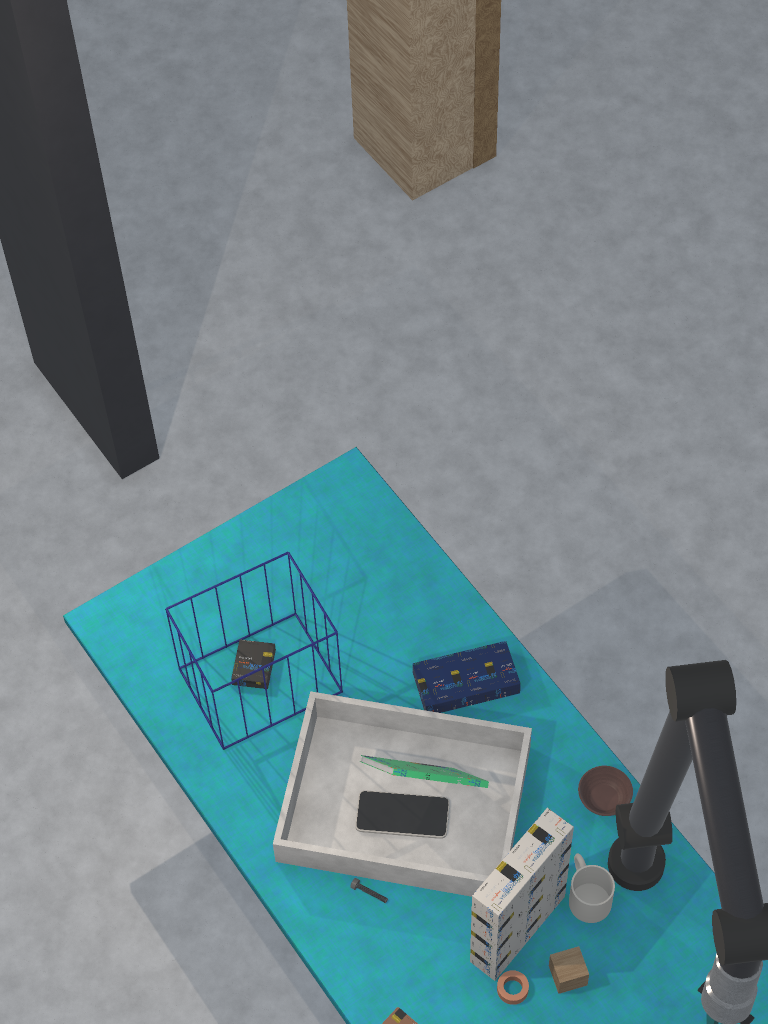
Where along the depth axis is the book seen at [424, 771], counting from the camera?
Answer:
Looks like 3.49 metres.
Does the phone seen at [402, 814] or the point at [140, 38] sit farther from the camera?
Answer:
The point at [140, 38], by depth.
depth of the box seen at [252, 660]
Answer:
The box seen at [252, 660] sits about 3.76 metres away.
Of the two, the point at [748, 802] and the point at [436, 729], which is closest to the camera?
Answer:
The point at [436, 729] is closer.
